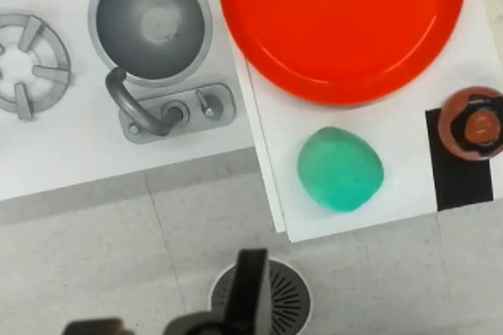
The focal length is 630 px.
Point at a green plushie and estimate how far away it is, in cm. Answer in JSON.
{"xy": [340, 166], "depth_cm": 46.8}
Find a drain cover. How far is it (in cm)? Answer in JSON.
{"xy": [290, 294], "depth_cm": 141.0}
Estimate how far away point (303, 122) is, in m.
0.51
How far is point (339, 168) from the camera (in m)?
0.47
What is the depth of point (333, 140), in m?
0.47
